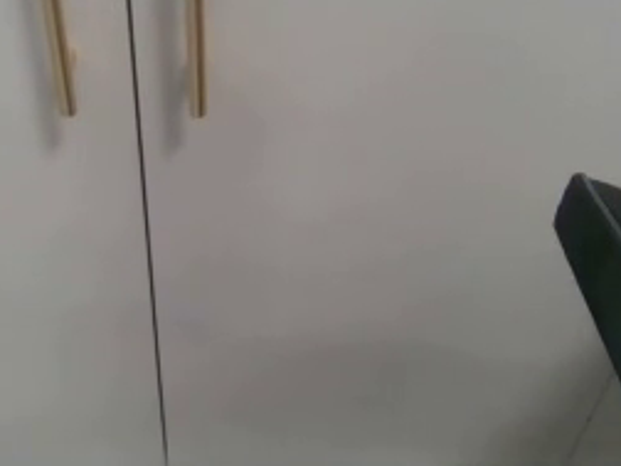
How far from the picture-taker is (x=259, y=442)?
68.2 cm

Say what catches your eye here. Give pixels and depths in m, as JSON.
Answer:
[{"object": "cabinet doors", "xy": [139, 163], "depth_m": 0.490}]

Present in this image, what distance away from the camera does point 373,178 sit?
0.513m

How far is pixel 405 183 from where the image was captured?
0.518m

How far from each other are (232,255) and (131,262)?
0.070 m

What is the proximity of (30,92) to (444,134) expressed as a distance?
247 mm

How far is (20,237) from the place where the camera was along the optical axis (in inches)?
20.50

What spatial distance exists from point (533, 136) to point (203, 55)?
0.207 m

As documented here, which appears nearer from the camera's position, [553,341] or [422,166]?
[422,166]

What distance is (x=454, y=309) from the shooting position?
1.954ft

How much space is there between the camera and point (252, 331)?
59.4 centimetres

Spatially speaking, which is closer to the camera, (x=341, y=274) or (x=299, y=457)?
(x=341, y=274)

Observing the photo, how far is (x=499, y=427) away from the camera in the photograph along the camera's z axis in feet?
2.276

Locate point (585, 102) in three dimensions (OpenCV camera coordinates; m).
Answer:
(0.159, -0.076, 0.492)

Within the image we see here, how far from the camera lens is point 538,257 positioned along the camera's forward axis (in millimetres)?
571

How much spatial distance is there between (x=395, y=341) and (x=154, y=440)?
22.6 cm

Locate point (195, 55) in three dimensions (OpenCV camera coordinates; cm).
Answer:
(-6.3, -9.7, 43.5)
